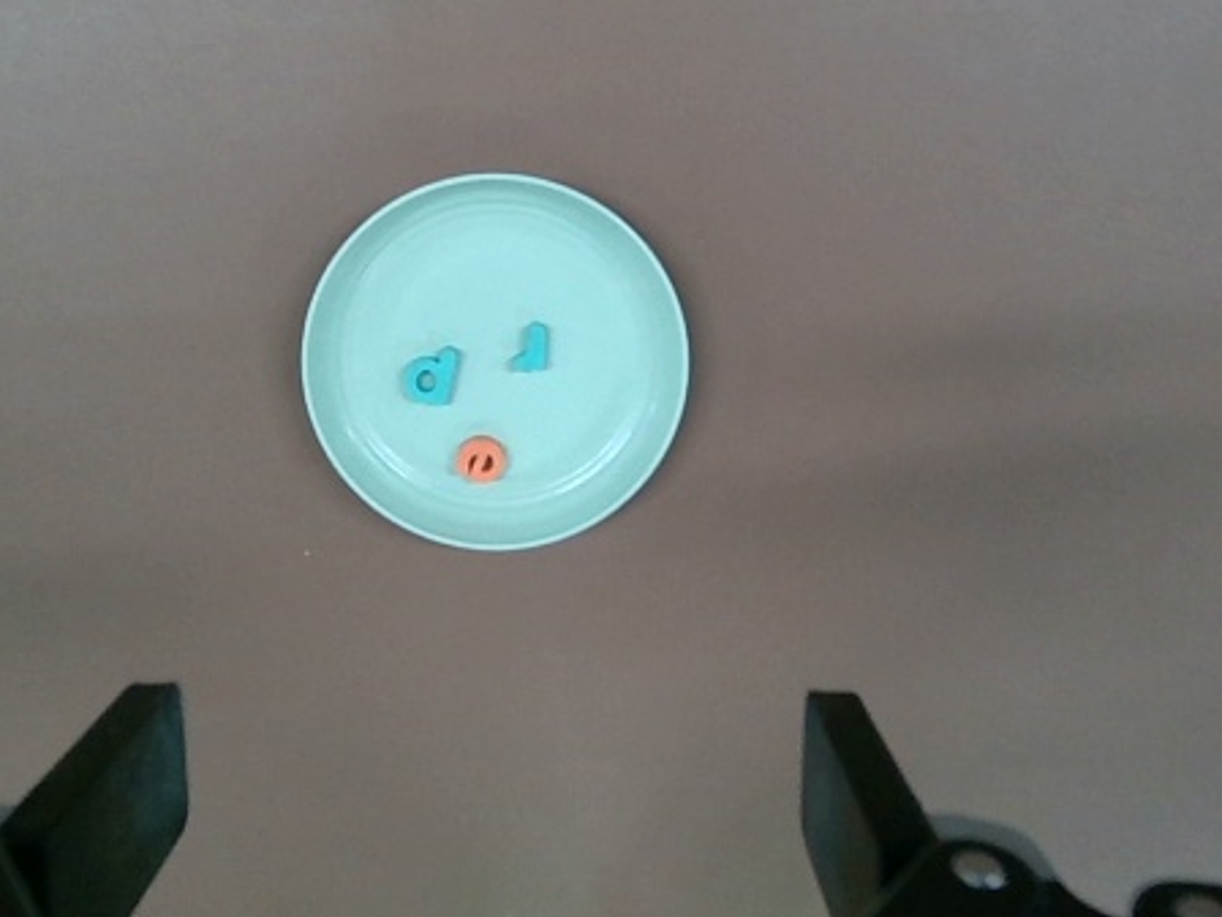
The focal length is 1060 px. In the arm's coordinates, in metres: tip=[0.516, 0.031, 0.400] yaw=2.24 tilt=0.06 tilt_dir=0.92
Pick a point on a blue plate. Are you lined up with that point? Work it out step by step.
Blue plate: at (496, 327)
Spot straight below the gripper: (534, 315)
Gap right in the image ≈ -0.019 m
Gap up in the image ≈ -0.007 m
Image right, in the arm's axes = (cos(yaw), sin(yaw)) = (cos(2.24), sin(2.24)) = (-0.620, 0.784)
Image up, in the arm's axes = (-sin(yaw), cos(yaw)) = (-0.784, -0.620)
Move = gap right × image right + gap up × image up = -0.019 × (-0.620, 0.784) + (-0.007) × (-0.784, -0.620) = (0.017, -0.011) m
Target = tip + move = (0.516, 0.031) + (0.017, -0.011) = (0.533, 0.020) m
Distance to move = √(0.017² + (-0.011)²) = 0.02025 m
Lined up (within 0.02 m)? 0.02025 ≥ 0.02, so no
